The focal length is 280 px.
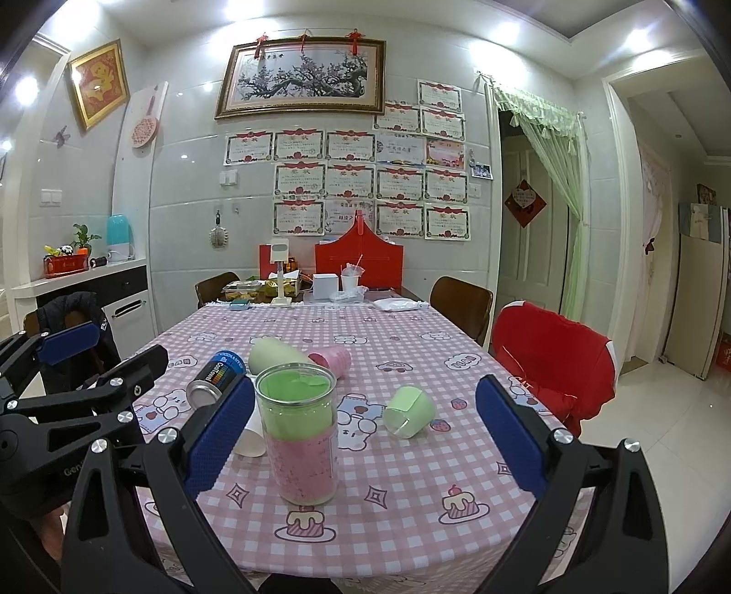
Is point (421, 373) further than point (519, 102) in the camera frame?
No

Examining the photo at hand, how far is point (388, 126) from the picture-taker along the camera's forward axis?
1.374 m

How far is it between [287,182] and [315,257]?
467 millimetres

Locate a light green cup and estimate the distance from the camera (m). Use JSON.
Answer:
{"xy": [408, 411], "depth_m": 0.321}

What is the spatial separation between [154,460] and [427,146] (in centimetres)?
169.9

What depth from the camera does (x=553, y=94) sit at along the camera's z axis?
4.586ft

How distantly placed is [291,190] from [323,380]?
138.4 cm

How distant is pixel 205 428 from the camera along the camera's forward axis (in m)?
0.074

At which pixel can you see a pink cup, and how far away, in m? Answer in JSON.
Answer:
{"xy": [331, 360], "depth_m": 0.462}

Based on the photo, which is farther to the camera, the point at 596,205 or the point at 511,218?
the point at 511,218

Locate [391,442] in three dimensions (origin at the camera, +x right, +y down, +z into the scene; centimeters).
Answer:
(3.5, 18.5, 33.1)

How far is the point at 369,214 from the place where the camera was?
58.17 inches

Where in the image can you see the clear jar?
(297, 430)

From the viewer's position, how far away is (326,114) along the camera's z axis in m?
1.323

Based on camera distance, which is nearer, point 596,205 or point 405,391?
point 405,391

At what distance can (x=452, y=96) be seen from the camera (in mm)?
1358

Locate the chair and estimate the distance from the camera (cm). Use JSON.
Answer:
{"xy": [548, 357], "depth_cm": 61.1}

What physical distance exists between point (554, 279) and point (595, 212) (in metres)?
0.681

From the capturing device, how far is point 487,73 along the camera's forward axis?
132.7cm

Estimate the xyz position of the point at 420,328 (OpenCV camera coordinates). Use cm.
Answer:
(15.5, 8.3, 77.5)

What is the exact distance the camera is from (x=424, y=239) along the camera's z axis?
1.541 meters
